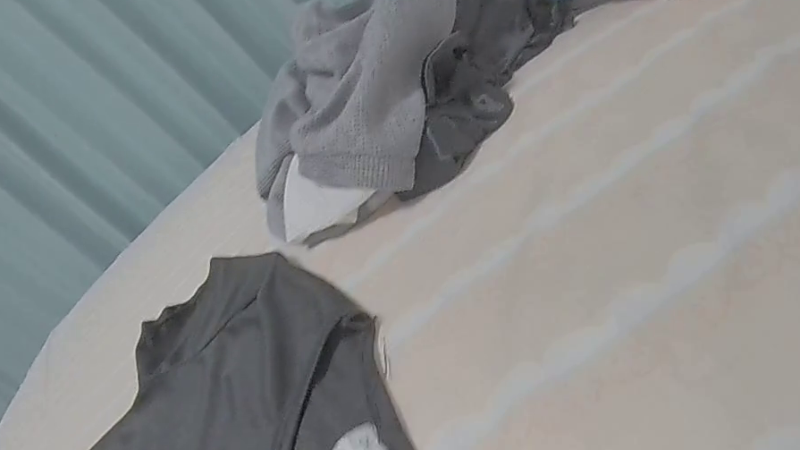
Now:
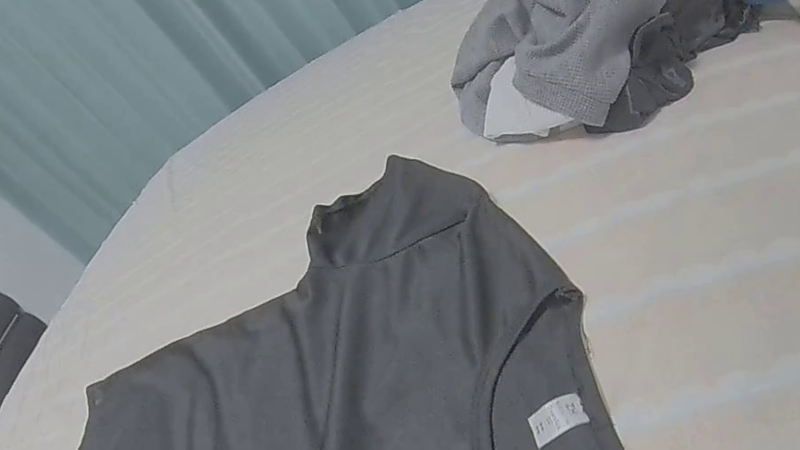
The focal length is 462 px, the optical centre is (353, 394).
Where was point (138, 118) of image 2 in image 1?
[17, 294]
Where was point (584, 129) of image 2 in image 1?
[396, 198]
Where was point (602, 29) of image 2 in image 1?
[377, 71]
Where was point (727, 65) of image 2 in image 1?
[547, 71]
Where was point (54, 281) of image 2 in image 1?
out of view
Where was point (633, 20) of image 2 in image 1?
[416, 52]
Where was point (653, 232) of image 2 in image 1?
[496, 303]
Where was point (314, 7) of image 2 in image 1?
[160, 152]
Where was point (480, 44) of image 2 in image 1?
[269, 141]
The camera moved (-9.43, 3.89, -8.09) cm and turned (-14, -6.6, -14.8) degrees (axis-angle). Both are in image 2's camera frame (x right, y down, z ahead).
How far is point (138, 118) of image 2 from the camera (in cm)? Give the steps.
In image 1: (17, 294)
Lens distortion: too large to triangulate
Depth ≈ 165.0 cm
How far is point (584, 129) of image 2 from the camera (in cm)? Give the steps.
In image 1: (396, 198)
Lens distortion: too large to triangulate
Depth ≈ 35.3 cm
